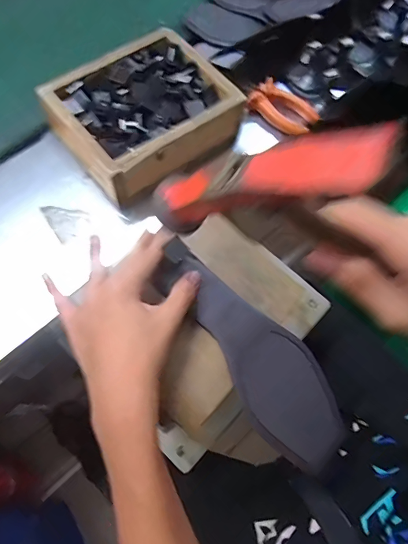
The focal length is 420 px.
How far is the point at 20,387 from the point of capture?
103.7 centimetres

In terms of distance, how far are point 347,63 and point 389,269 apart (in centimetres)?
43.9

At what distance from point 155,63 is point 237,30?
0.192m

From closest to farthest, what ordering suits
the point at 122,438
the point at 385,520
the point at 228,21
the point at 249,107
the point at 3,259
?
1. the point at 122,438
2. the point at 385,520
3. the point at 3,259
4. the point at 249,107
5. the point at 228,21

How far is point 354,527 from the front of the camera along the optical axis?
35.6cm

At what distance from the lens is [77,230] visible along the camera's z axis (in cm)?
45.9

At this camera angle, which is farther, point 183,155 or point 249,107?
point 249,107

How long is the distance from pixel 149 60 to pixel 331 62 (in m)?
0.251

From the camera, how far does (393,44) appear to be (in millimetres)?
551

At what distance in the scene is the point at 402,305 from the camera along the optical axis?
0.237 m

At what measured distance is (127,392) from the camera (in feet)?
1.014

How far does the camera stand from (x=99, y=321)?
32.5 cm

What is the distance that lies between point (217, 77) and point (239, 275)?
0.236m

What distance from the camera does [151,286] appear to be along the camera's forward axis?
0.396 m

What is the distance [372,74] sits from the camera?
553 mm

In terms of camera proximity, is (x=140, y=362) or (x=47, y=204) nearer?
(x=140, y=362)

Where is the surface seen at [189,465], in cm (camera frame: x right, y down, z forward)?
(-1.6, 21.9, 47.8)

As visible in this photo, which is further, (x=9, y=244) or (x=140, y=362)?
(x=9, y=244)

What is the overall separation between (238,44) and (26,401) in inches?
35.88

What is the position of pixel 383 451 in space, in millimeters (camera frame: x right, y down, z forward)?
(179, 179, 420)

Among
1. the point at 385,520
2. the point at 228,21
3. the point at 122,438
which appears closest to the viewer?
the point at 122,438

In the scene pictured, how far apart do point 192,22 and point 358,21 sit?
0.233 m

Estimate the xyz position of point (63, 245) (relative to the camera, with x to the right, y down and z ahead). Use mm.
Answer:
(-150, -28, 451)
